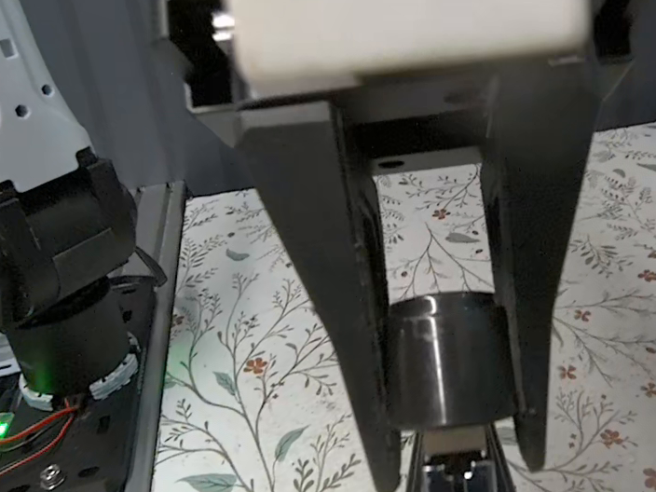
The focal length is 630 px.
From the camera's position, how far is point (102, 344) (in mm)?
445

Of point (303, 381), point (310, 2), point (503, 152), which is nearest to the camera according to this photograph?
point (310, 2)

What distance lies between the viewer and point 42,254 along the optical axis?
15.15 inches

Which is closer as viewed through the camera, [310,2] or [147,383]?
[310,2]

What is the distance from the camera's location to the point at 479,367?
0.392 ft

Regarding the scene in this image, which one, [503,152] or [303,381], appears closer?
[503,152]

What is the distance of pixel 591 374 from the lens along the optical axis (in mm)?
398

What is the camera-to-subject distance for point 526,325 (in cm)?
12.0

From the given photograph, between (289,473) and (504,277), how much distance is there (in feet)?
0.934

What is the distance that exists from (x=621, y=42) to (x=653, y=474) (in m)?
0.282

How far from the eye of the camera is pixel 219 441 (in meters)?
0.414

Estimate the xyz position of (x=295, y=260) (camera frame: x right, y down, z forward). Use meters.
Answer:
(-0.005, 0.002, 0.125)

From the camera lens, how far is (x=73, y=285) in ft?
1.310

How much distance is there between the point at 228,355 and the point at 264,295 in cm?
7.0

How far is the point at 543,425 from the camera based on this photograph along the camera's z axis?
0.411 feet

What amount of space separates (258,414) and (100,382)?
0.104m

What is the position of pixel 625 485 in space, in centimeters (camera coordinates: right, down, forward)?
(16.5, 12.6, 32.5)

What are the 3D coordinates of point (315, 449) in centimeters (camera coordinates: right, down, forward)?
(-0.4, 11.4, 39.3)

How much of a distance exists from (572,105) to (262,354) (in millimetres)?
387

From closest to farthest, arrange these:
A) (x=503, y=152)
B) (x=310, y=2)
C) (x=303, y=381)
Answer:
(x=310, y=2) < (x=503, y=152) < (x=303, y=381)

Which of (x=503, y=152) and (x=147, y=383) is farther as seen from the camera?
(x=147, y=383)

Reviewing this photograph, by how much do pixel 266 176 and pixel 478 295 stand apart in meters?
0.047

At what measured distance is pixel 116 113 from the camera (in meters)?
0.713
